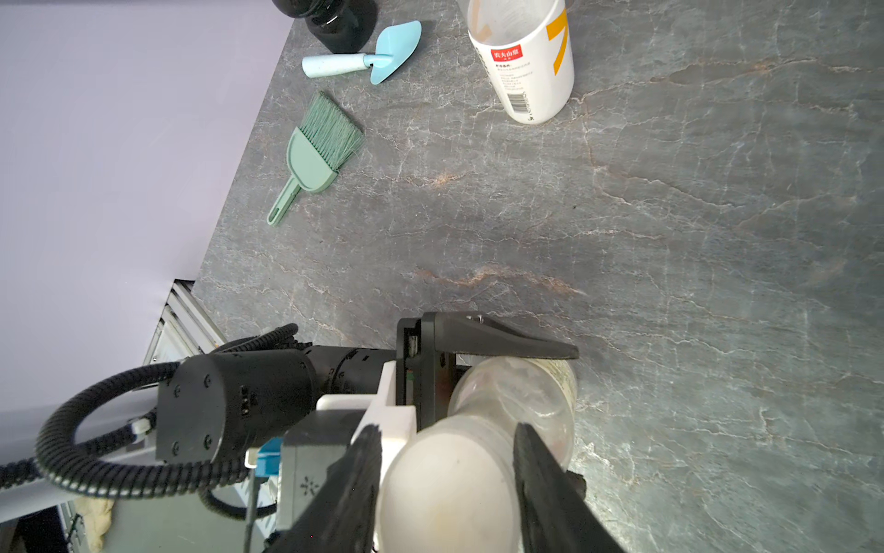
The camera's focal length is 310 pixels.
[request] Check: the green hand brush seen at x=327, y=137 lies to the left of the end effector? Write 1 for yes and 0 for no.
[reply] 1
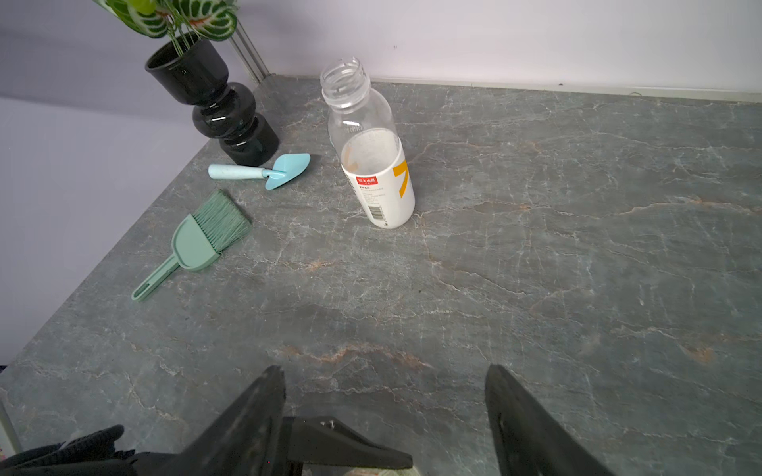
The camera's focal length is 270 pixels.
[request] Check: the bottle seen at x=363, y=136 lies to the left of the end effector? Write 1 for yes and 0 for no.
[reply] 1
